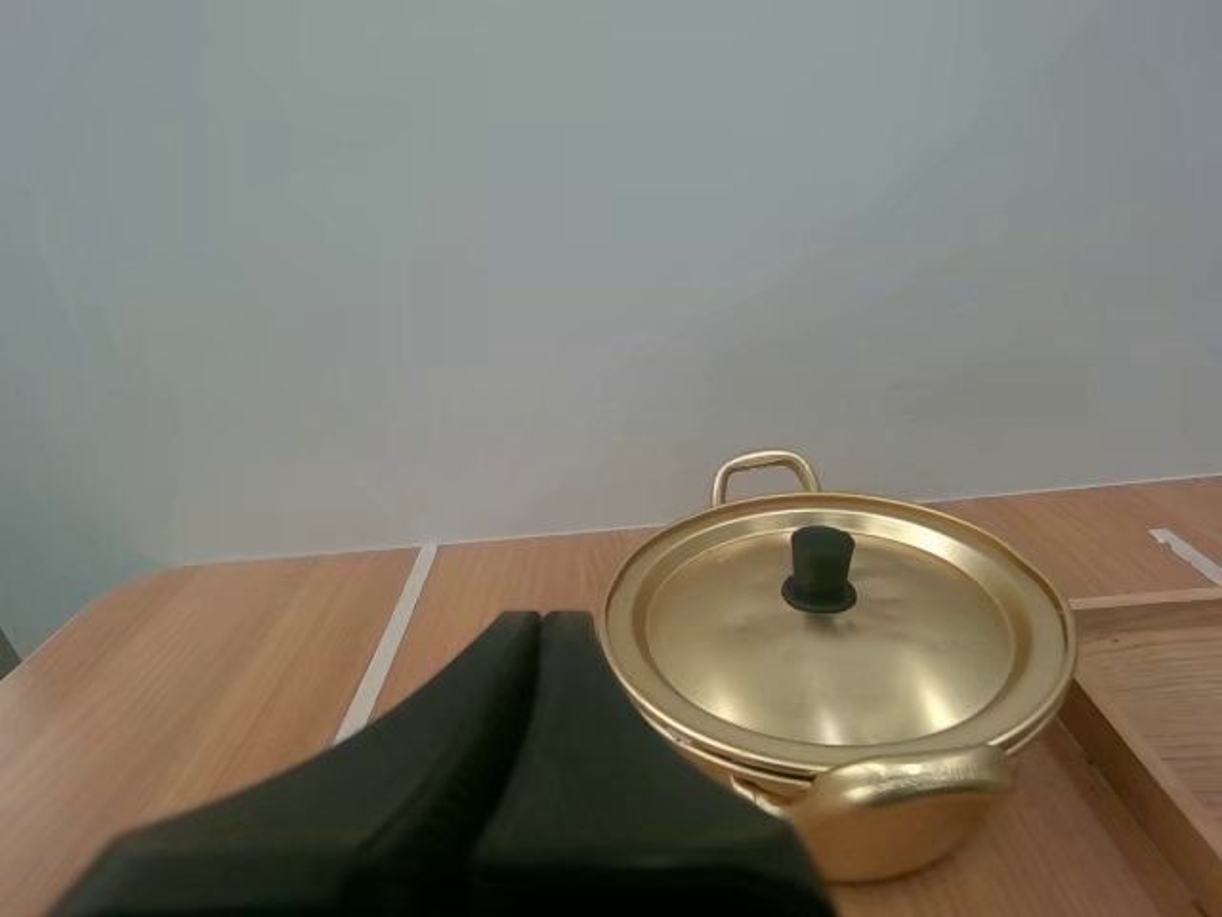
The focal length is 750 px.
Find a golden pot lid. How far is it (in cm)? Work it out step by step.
Pixel: (812, 631)
Edges: (631, 557), (1047, 721)
Apparent size = √((1047 - 631)² + (721 - 557)²) = 447 px
True size ≈ 16.8 cm
Depth = focal length · true size / apparent size = 750 · 16.8 / 447 = 28.2 cm
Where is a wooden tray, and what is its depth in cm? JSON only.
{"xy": [1142, 707], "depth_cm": 30.2}
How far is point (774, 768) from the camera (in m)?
0.216
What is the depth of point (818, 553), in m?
0.266
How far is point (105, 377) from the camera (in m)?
0.452
